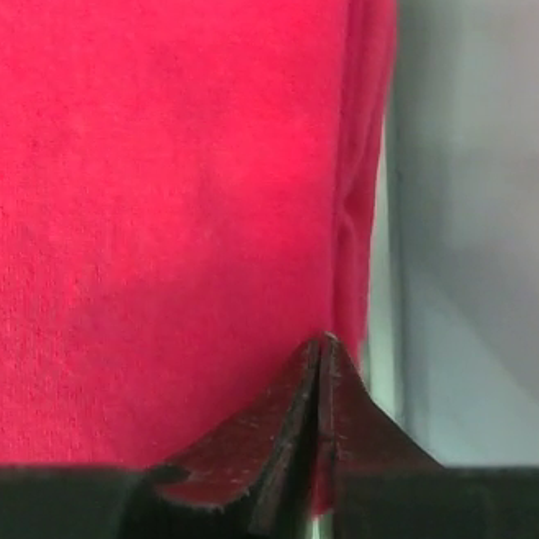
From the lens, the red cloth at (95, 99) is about thirteen centimetres away.
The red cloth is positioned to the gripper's left.
